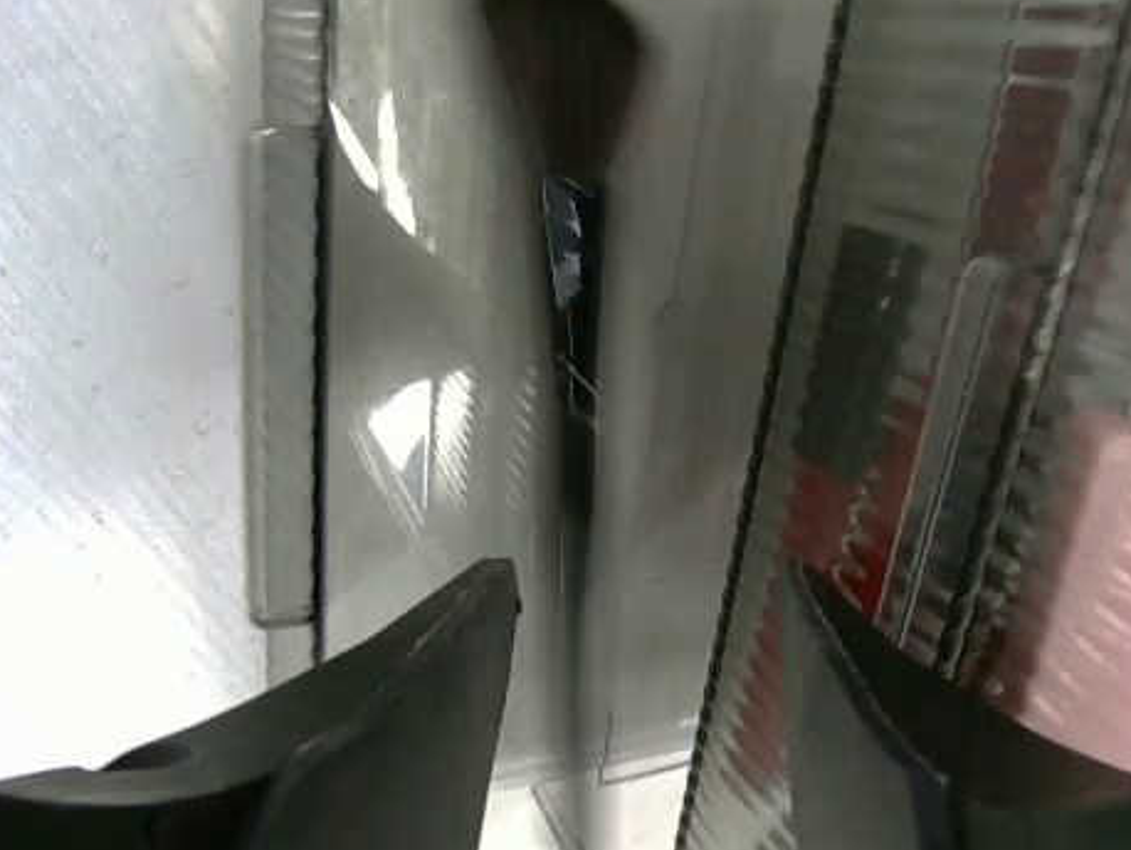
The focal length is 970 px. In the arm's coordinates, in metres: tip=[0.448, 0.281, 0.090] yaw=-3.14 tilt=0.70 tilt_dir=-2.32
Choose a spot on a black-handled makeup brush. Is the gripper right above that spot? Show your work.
Black-handled makeup brush: at (566, 48)
Spot straight below the gripper: (496, 440)
Offset right in the image: about 0.016 m
Offset up in the image: about 0.076 m
Image right, in the arm's axes = (cos(yaw), sin(yaw)) = (cos(-3.14), sin(-3.14)) = (-1.000, -0.002)
Image up, in the arm's axes = (-sin(yaw), cos(yaw)) = (0.002, -1.000)
Move = offset right * image right + offset up * image up = 0.016 * (-1.000, -0.002) + 0.076 * (0.002, -1.000) = (-0.016, -0.076) m
Goal = tip + move = (0.448, 0.281) + (-0.016, -0.076) = (0.432, 0.205) m
Length of the move = sqrt((-0.016)^2 + (-0.076)^2) = 0.078 m
Lined up (within 0.02 m)? 0.078 >= 0.02, so no
